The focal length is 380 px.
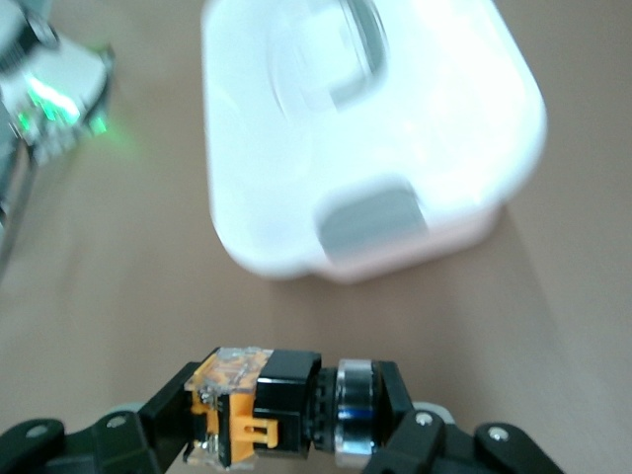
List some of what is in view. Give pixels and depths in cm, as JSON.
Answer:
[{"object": "box", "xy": [371, 128], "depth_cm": 26.0}, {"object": "switch", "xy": [280, 407], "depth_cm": 11.9}]

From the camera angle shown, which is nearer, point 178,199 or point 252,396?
point 252,396

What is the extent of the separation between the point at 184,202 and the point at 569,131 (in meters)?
0.465

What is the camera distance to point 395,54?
269mm

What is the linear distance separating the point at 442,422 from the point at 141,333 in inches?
18.42

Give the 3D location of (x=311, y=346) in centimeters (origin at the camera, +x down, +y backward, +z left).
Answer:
(10.9, -38.9, 0.7)

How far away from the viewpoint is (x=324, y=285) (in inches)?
15.93

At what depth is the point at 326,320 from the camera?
1.283 feet

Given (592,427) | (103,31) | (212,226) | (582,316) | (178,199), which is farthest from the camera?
(103,31)

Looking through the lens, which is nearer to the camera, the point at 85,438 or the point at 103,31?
the point at 85,438

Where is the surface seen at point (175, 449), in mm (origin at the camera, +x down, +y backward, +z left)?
(68, -121, 46)

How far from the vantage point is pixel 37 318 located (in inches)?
23.24

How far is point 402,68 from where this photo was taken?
0.263m

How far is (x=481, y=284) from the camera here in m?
0.341

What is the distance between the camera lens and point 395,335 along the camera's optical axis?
0.357m

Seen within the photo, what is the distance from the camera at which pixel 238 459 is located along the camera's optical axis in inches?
4.79

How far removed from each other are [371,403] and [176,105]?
2.050ft

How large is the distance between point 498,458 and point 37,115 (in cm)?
86.2
